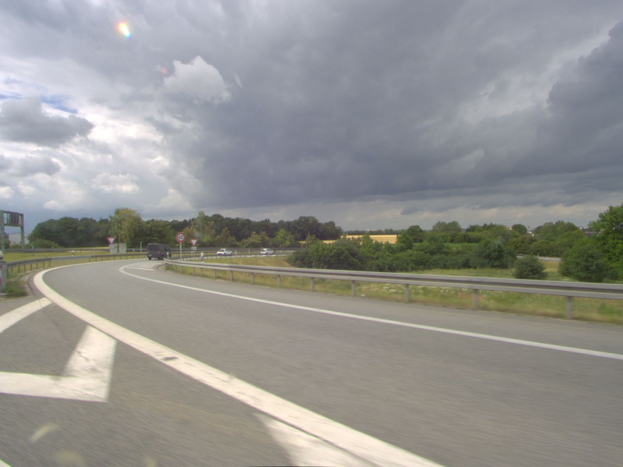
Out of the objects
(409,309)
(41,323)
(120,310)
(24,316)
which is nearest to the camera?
(41,323)

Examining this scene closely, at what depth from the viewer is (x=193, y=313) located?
8572 millimetres

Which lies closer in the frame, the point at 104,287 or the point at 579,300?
the point at 579,300

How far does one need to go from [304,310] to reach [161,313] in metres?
3.34

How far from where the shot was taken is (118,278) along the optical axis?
19066 mm

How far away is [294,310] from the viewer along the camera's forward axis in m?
9.31

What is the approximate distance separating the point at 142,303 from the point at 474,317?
8305 millimetres

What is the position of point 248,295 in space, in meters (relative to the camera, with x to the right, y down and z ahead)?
(-2.06, 1.95, 12.27)

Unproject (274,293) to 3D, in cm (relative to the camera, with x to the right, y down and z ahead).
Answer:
(-130, 200, 1316)

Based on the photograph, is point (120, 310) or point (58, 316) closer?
point (58, 316)

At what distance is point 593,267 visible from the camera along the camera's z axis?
7682 centimetres

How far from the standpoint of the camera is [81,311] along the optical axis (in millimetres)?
8476

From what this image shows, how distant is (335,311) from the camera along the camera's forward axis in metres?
9.21

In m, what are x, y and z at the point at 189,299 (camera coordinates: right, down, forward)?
(-3.59, 1.88, 11.02)

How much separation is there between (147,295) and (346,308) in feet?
20.9

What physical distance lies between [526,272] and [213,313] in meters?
79.7

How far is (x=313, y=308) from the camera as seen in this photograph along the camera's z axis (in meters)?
9.76

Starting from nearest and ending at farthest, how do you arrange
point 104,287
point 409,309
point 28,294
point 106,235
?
point 409,309, point 28,294, point 104,287, point 106,235

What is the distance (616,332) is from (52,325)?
34.3ft

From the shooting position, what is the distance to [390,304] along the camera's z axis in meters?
10.7

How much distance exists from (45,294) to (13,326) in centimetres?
564

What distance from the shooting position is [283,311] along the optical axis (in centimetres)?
913

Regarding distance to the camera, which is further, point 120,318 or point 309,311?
point 309,311
